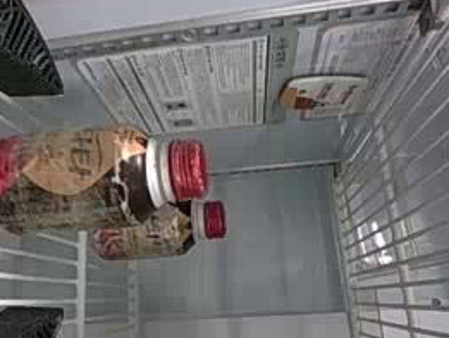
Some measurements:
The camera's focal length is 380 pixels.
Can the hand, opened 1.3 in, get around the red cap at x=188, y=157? yes
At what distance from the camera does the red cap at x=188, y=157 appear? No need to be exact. 9 in
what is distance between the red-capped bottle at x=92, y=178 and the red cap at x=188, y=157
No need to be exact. 2 in
